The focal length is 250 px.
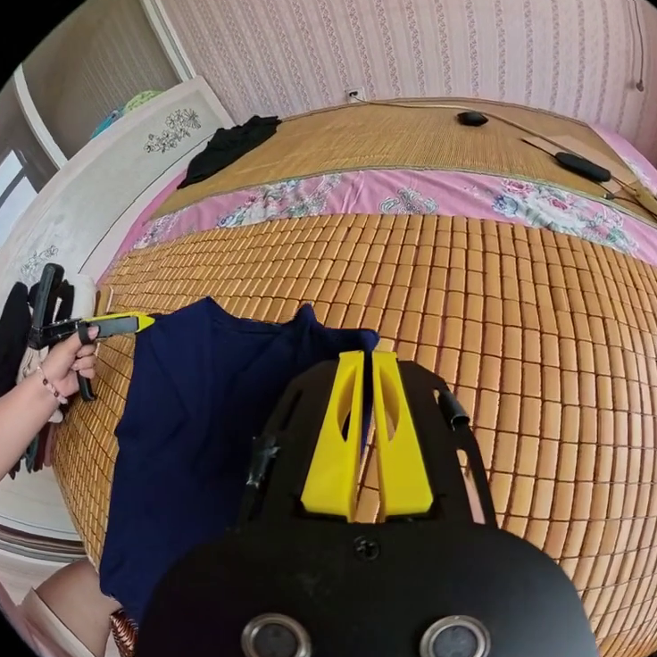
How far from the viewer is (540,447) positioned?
0.540 feet

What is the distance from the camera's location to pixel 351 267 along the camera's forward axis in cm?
35.9

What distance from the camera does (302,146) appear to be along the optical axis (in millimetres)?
763

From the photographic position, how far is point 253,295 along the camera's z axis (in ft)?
1.305

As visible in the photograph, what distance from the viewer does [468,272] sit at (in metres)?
0.291

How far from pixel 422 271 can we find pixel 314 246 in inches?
7.30

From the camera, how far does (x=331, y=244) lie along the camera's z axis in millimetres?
399

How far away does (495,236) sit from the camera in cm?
30.8

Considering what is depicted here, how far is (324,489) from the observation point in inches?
2.30

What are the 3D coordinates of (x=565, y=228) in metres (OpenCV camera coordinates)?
(0.379, -0.181, 0.274)

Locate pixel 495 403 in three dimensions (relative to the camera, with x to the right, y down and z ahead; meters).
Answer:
(0.164, 0.072, 0.204)

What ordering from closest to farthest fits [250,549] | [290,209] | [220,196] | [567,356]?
[250,549] < [567,356] < [290,209] < [220,196]

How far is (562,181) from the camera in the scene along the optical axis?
333 mm

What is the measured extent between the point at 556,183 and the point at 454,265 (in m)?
0.381

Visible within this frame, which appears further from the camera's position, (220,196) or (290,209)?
(220,196)

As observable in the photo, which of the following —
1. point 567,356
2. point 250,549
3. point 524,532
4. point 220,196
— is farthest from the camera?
point 220,196

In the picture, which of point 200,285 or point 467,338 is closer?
point 467,338

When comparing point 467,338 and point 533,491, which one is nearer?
point 533,491

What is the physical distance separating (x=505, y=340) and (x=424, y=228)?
0.216 meters

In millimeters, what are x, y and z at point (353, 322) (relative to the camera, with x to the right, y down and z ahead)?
(31, -7, 306)

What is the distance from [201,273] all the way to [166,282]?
5.17 inches

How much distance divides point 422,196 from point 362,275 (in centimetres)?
21.5

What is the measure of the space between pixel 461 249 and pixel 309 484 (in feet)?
1.159
